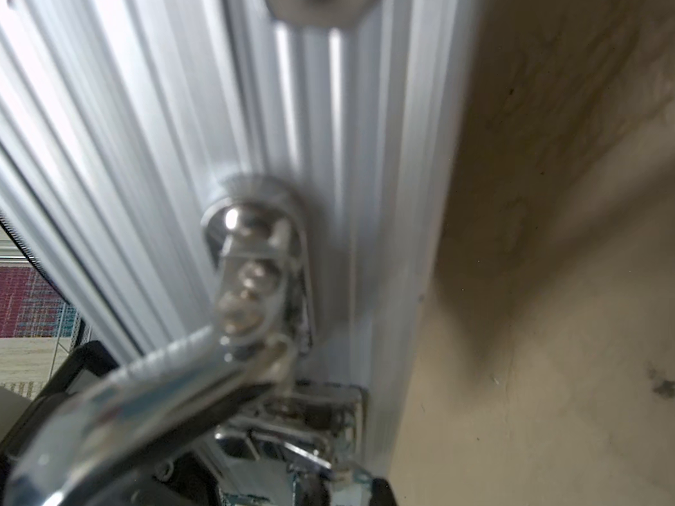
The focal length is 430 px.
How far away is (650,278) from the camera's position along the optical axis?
117 millimetres

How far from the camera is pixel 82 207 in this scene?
2.82 inches

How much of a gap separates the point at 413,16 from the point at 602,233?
0.108m

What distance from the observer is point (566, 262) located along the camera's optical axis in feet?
0.475

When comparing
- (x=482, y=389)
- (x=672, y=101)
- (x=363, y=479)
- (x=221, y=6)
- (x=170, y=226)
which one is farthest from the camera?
(x=482, y=389)

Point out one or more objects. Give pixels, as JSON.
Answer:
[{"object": "latch", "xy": [287, 422]}]

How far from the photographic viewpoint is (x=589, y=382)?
137 millimetres

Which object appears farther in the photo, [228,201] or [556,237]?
[556,237]

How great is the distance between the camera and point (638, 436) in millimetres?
121

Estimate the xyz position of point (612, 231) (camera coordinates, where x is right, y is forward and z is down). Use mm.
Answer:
(82, 128, -6)

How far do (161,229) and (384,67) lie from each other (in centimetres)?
4.4

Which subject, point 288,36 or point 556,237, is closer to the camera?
point 288,36

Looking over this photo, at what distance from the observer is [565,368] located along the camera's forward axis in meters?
0.146

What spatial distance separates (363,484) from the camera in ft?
0.480

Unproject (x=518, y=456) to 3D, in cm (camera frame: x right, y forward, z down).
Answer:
(7.2, 17.3, 7.6)

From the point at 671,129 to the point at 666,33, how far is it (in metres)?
0.024

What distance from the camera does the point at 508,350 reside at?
7.06 inches

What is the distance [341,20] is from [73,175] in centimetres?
4.7
